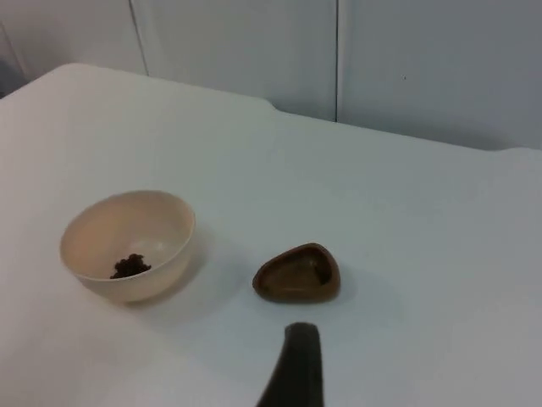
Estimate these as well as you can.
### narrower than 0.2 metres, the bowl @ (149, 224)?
Yes.

